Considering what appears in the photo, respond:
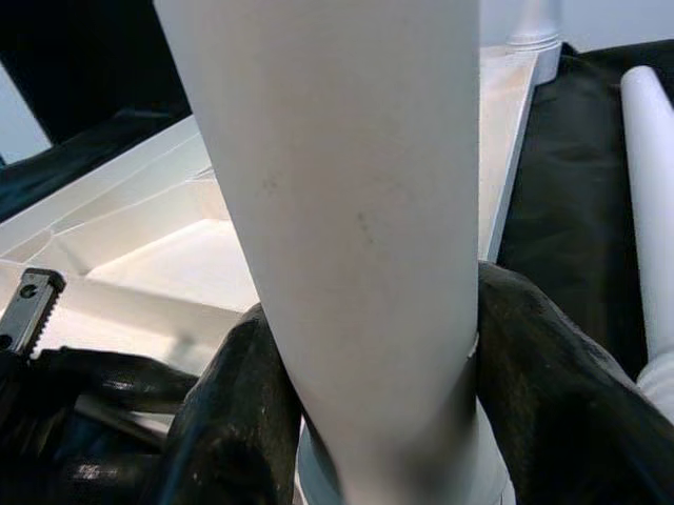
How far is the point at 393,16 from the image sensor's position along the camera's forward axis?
0.048m

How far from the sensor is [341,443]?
7.3 cm

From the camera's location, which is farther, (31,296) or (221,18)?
(31,296)

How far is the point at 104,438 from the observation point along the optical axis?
0.536 ft

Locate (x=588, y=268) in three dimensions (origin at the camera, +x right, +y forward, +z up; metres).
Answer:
(0.150, 0.254, -0.014)

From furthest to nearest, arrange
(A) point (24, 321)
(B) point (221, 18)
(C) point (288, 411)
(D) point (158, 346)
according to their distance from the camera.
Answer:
(D) point (158, 346) > (A) point (24, 321) > (C) point (288, 411) > (B) point (221, 18)

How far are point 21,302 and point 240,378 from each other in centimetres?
13.6

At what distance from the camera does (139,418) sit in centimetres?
17.0

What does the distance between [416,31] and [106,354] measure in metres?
0.176

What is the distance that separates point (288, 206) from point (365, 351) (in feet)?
0.076

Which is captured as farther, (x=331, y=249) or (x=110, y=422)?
(x=110, y=422)

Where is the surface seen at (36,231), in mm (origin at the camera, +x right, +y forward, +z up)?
(-208, 295, 10)

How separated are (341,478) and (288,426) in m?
0.018

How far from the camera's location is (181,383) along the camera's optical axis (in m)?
0.174

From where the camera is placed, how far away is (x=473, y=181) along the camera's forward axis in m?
0.060

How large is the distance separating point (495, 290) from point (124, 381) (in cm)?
15.4

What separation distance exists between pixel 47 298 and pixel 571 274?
26.3 cm

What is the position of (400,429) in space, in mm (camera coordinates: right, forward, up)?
(10, 69, -30)

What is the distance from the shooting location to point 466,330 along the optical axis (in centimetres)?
6.7

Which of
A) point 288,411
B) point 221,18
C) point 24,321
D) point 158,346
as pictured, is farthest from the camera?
point 158,346

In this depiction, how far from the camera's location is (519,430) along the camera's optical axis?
0.063m

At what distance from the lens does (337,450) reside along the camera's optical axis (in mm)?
75
